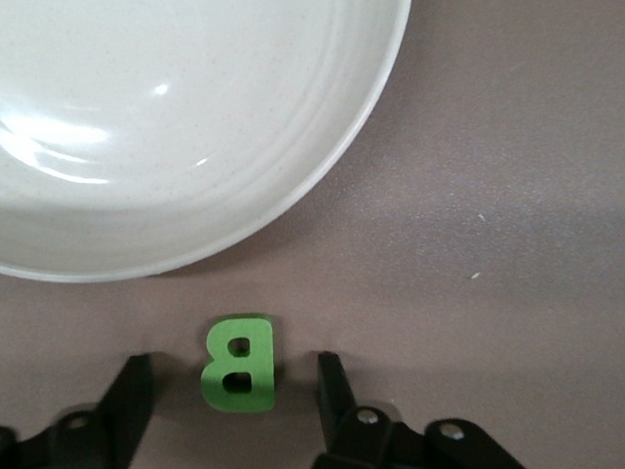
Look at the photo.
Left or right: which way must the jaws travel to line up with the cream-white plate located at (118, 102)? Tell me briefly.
Relative to the end effector, the cream-white plate located at (118, 102) falls on the left.
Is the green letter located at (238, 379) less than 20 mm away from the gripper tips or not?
yes
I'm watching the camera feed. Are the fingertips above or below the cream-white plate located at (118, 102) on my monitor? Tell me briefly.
The fingertips appear below the cream-white plate located at (118, 102) in the picture.
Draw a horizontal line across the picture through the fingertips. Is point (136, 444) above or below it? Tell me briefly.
Point (136, 444) appears below the fingertips in the picture.
